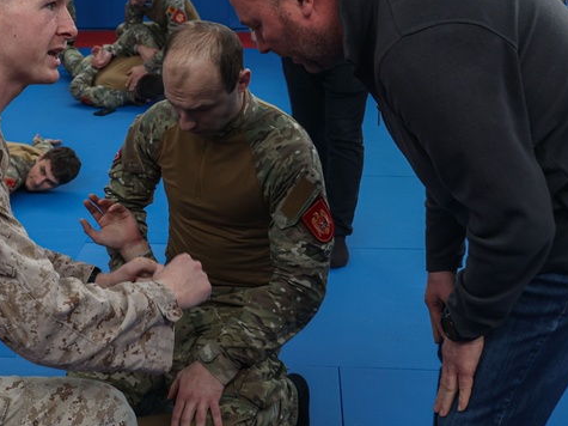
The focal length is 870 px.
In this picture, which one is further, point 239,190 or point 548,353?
point 239,190

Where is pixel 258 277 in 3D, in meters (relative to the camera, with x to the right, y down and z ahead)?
(-0.08, 0.20, 2.80)

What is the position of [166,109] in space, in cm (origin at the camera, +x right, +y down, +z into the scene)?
(-38, -34, 280)

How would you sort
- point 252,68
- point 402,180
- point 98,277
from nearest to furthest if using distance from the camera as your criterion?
point 98,277 < point 402,180 < point 252,68

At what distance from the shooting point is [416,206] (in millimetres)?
4895

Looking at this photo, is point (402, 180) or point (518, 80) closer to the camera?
point (518, 80)

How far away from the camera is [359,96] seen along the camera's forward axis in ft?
12.5

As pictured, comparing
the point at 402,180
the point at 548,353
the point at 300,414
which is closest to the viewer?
the point at 548,353

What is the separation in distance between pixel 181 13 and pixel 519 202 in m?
5.44

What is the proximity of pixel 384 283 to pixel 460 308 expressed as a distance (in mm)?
2171

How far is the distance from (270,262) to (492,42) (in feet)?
4.65

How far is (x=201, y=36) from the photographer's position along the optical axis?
2.44m

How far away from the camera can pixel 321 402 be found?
3.00 meters

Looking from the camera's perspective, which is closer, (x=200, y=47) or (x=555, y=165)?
(x=555, y=165)

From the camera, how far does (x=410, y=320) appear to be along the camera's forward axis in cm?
357

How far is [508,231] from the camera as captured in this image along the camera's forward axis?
154cm

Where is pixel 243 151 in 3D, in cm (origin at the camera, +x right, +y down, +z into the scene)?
(-13, -19, 265)

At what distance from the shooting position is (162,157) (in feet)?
9.21

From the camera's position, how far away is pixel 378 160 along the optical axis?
5780 millimetres

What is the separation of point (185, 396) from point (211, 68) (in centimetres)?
90

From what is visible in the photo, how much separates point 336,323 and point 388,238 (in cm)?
98

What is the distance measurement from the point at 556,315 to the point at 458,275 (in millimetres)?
206

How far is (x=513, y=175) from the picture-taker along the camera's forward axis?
151 centimetres
